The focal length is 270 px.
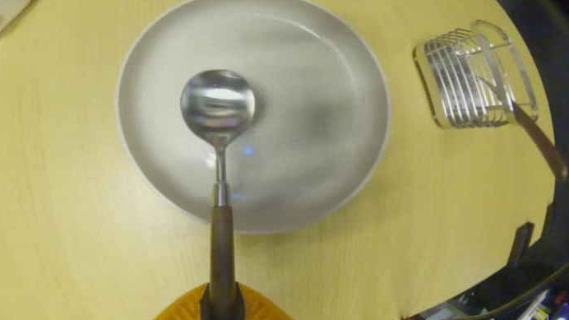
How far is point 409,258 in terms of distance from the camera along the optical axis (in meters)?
0.234

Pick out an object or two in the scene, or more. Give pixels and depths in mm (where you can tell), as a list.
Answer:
- fork (537, 140)
- spoon (218, 107): 173 mm
- large grey plate (319, 127): 213 mm
- wire cutlery holder (471, 82)
- round wooden table (39, 210): 170 mm

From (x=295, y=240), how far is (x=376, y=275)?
9.6 centimetres

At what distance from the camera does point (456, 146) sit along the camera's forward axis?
24.8 centimetres

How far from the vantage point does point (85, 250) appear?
17.9 cm

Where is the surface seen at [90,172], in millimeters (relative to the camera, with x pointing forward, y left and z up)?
(182, 160, -8)

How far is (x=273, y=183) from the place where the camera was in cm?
20.4

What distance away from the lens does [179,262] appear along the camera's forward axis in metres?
0.195

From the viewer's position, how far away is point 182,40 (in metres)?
0.185

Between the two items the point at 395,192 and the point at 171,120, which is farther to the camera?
the point at 395,192

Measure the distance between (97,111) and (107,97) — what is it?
1.6 centimetres

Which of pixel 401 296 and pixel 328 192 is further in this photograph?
pixel 401 296

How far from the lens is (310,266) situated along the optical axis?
21.5 centimetres

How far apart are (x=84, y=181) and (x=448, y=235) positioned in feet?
1.196

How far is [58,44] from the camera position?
17.1 cm

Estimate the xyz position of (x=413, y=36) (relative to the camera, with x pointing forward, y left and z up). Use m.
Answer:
(0.248, -0.152, 0.159)

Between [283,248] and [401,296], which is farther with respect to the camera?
[401,296]

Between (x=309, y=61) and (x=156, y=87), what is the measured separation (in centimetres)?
12.5
